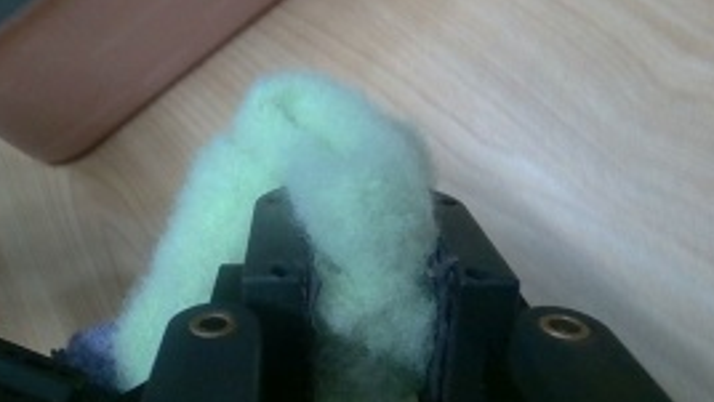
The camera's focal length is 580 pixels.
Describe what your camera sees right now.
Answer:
My black gripper is holding a fuzzy pale green piece of fabric over a light wood-grain surface, with part of a brownish-pink object in the top left corner.
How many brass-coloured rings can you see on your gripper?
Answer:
There are two brass-coloured rings.
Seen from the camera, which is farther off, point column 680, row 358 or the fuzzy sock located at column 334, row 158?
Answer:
point column 680, row 358
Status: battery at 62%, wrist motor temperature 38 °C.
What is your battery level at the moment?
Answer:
62%
